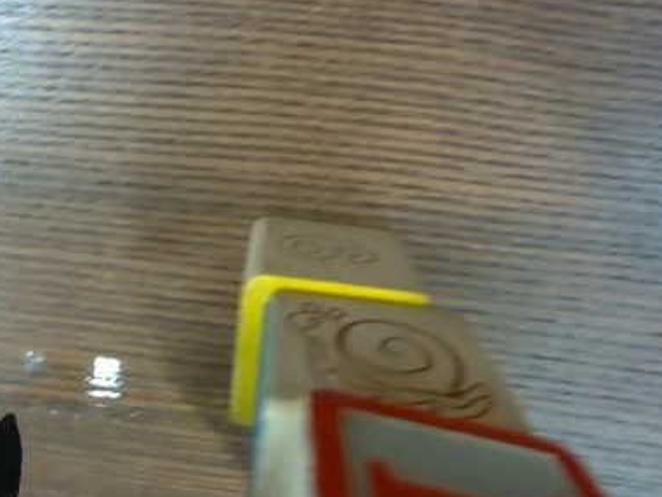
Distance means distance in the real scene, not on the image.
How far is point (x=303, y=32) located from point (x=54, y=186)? They're about 6.1 centimetres apart.
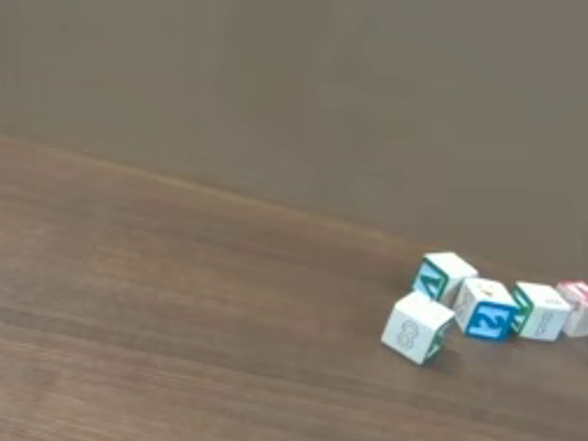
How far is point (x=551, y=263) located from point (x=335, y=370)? They're about 29.6 centimetres apart.
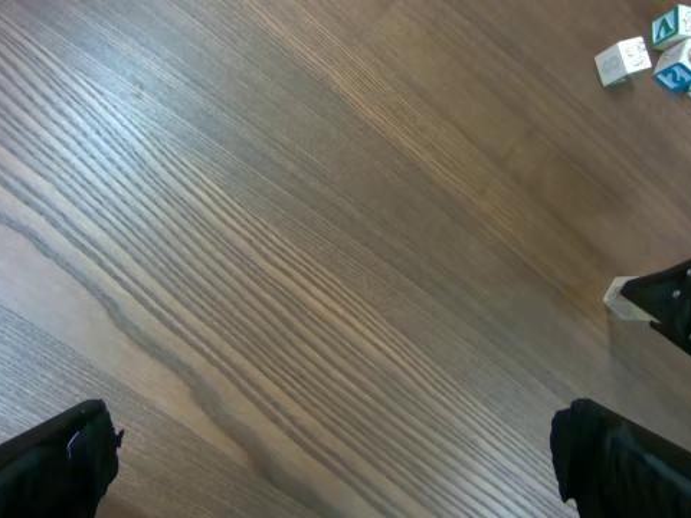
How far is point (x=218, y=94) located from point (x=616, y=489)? They're about 34.7 centimetres apart.
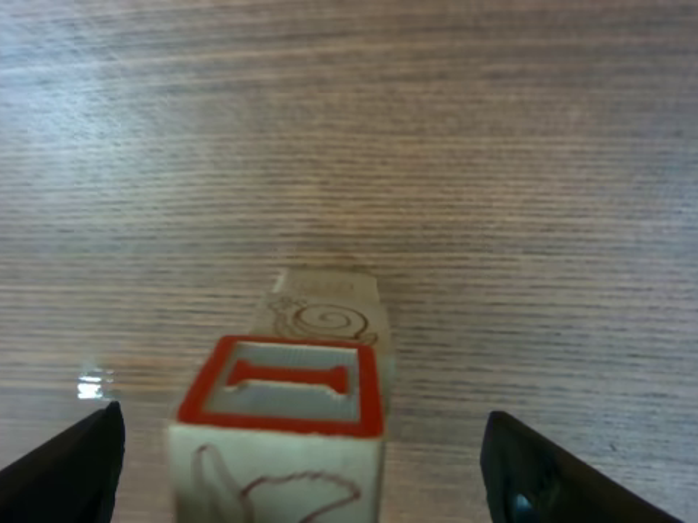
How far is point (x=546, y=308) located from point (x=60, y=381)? They're about 17.2 centimetres apart.
